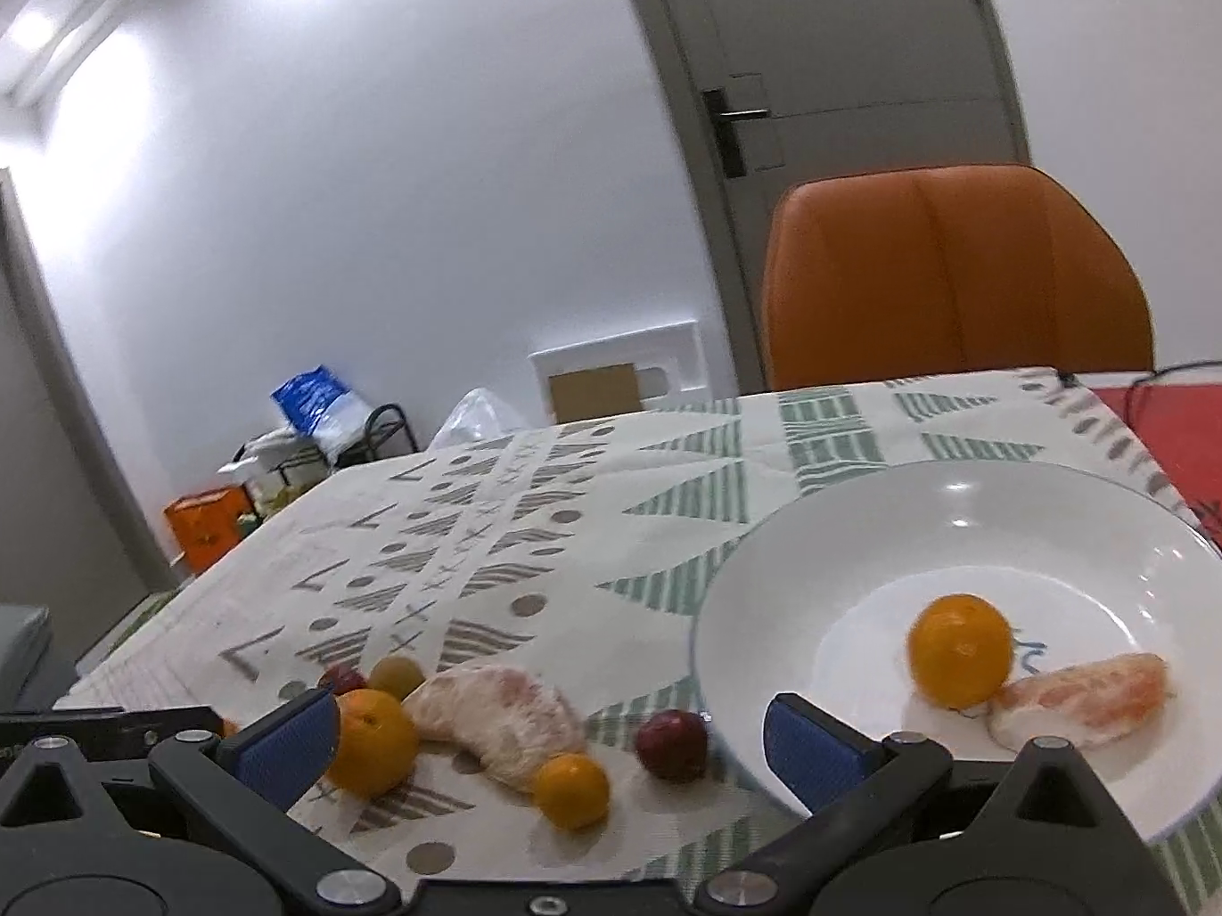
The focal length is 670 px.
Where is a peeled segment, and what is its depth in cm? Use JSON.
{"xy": [502, 714], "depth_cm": 25.1}
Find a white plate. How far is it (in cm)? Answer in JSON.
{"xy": [1091, 573], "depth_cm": 20.1}
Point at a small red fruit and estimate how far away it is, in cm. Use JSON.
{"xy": [670, 747], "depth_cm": 20.9}
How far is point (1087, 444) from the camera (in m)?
0.286
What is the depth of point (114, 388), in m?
2.354
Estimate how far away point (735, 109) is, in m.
1.325
